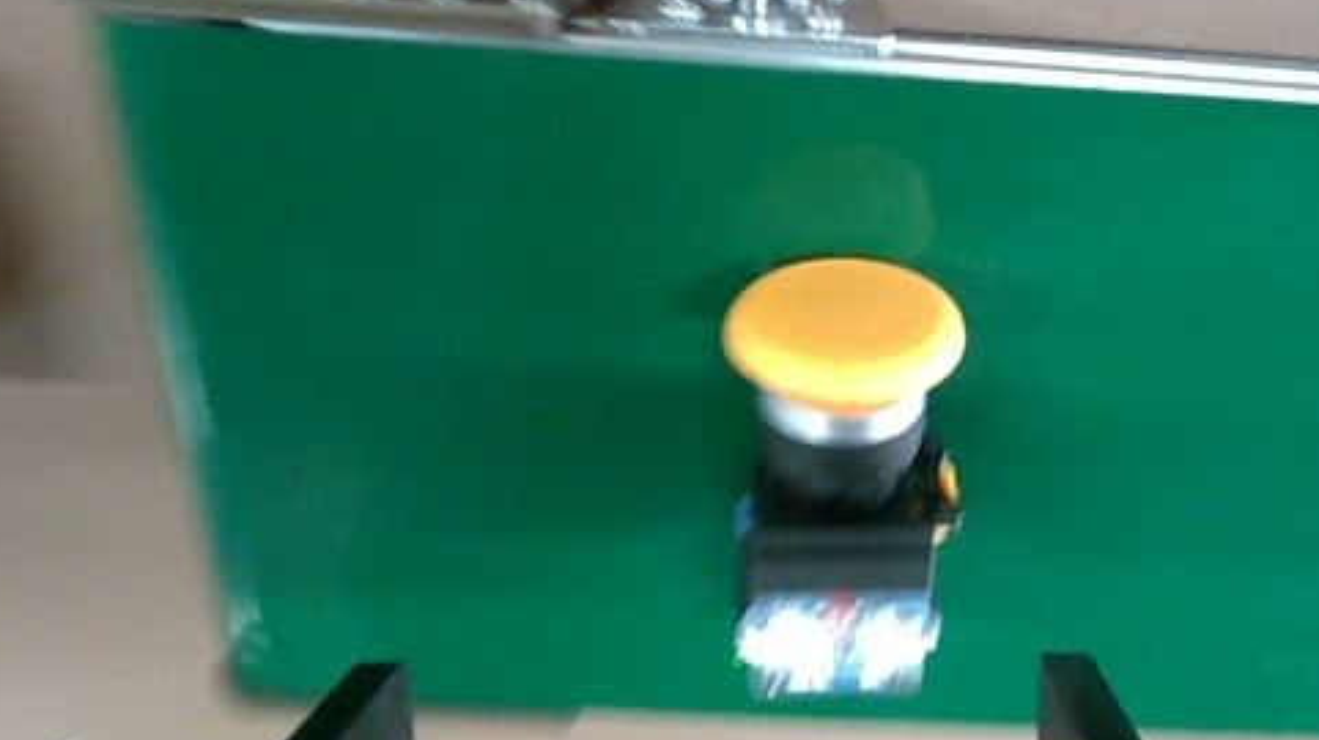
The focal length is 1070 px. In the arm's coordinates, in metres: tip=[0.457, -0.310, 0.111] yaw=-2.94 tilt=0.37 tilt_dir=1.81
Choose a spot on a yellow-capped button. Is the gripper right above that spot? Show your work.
Yellow-capped button: at (843, 448)
Going straight down, the gripper lands at: (737, 553)
Error right in the picture ≈ 0.019 m
Error up in the picture ≈ 0.021 m
Picture right, in the arm's axes = (cos(yaw), sin(yaw)) = (cos(-2.94), sin(-2.94)) = (-0.980, -0.200)
Picture up, in the arm's axes = (-sin(yaw), cos(yaw)) = (0.200, -0.980)
Move = error right × picture right + error up × picture up = 0.019 × (-0.980, -0.200) + 0.021 × (0.200, -0.980) = (-0.014, -0.024) m
New position = tip + move = (0.457, -0.310) + (-0.014, -0.024) = (0.443, -0.334) m
Length of the move = √((-0.014)² + (-0.024)²) = 0.028 m
Lined up (within 0.02 m)? 0.028 ≥ 0.02, so no
